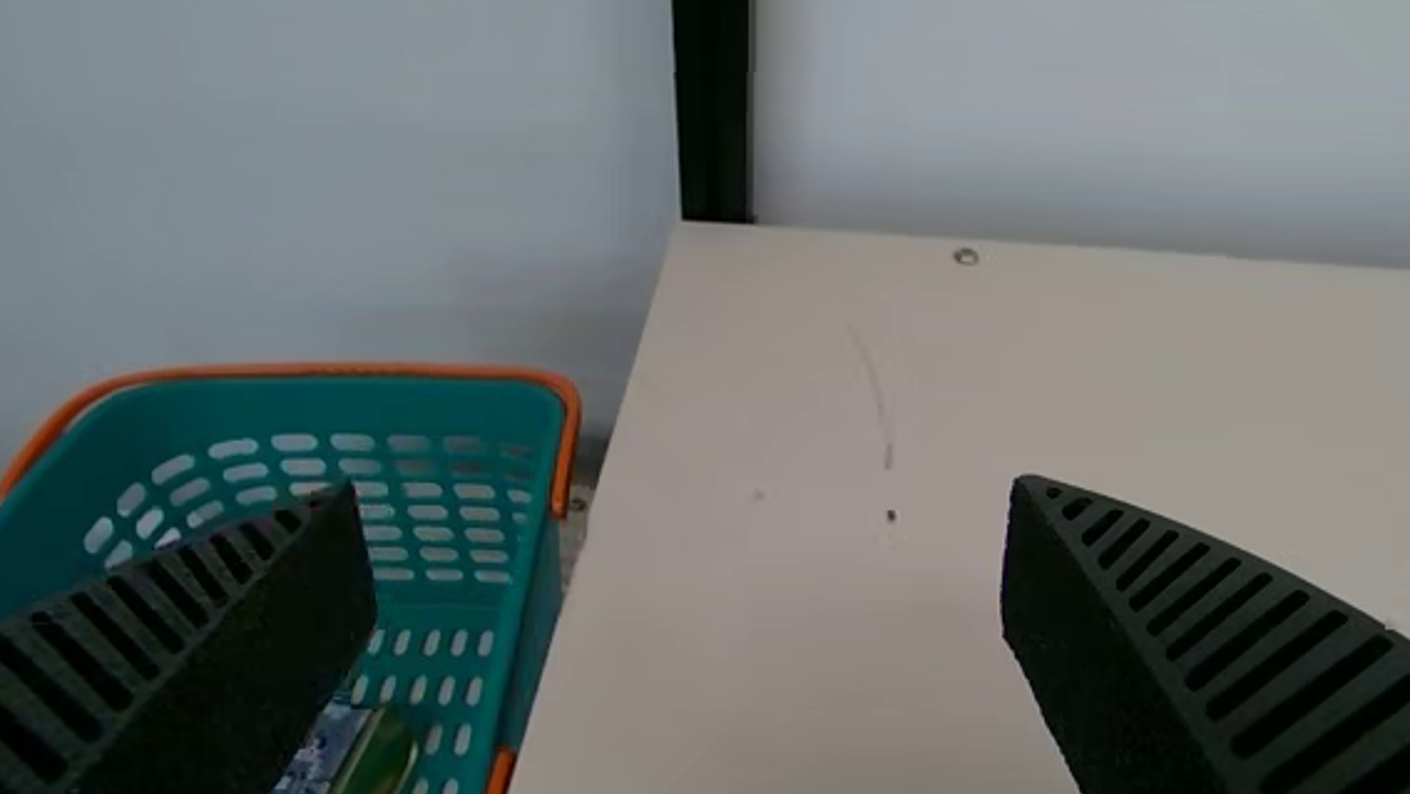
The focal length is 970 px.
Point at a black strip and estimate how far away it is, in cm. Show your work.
Pixel: (702, 163)
Opposite edges: (677, 68), (752, 68)
Span in pixels = 752 - 677 = 75 px
Physical span: about 4.1 cm
Distance = focal length * physical span / span in pixels = 970 * 4.1 / 75 = 53.0 cm
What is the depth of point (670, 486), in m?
0.465
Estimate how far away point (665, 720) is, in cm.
38.2
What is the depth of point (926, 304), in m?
0.560
